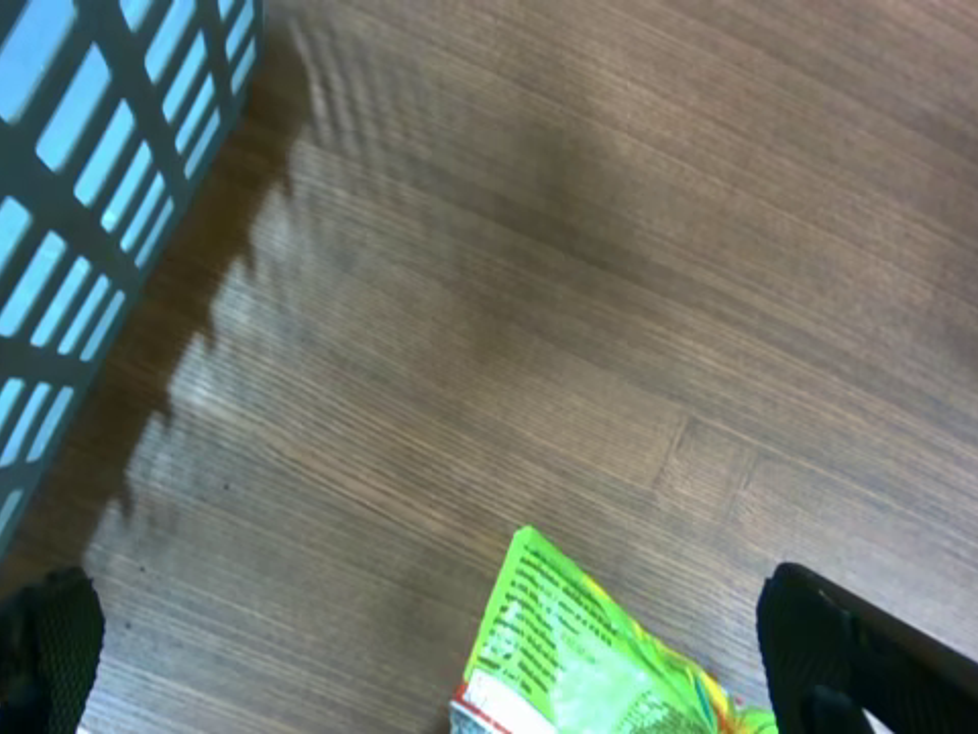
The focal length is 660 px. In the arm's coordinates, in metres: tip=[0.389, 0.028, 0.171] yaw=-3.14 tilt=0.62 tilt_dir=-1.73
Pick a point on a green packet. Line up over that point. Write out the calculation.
Green packet: at (569, 671)
Where the gripper would land: (379, 519)
Gap right in the picture ≈ 0.072 m
Gap up in the picture ≈ -0.055 m
Picture right, in the arm's axes = (cos(yaw), sin(yaw)) = (cos(-3.14), sin(-3.14)) = (-1.000, -0.002)
Picture up, in the arm's axes = (-sin(yaw), cos(yaw)) = (0.002, -1.000)
Move = gap right * picture right + gap up * picture up = 0.072 * (-1.000, -0.002) + (-0.055) * (0.002, -1.000) = (-0.072, 0.055) m
New position = tip + move = (0.389, 0.028) + (-0.072, 0.055) = (0.317, 0.083) m
Distance to move = sqrt((-0.072)^2 + 0.055^2) = 0.091 m
Lined up already (within 0.02 m)? 0.091 >= 0.02, so no
